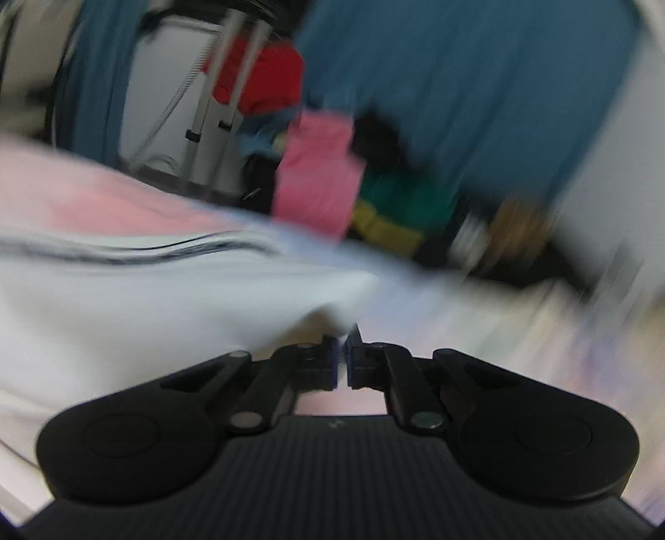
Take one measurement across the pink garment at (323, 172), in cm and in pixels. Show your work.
True span ≈ 31.2 cm
Edge pixels: (281, 160), (360, 183)
Apparent span = √((360 - 281)² + (183 - 160)²) = 82 px
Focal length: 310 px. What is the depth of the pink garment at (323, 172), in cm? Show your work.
Depth = focal length · true span / apparent span = 310 · 31.2 / 82 = 118.0 cm
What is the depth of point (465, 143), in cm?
149.2
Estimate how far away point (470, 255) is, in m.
1.20
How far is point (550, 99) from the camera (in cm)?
126.9
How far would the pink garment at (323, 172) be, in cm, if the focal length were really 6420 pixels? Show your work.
Depth = focal length · true span / apparent span = 6420 · 31.2 / 82 = 2442.7 cm
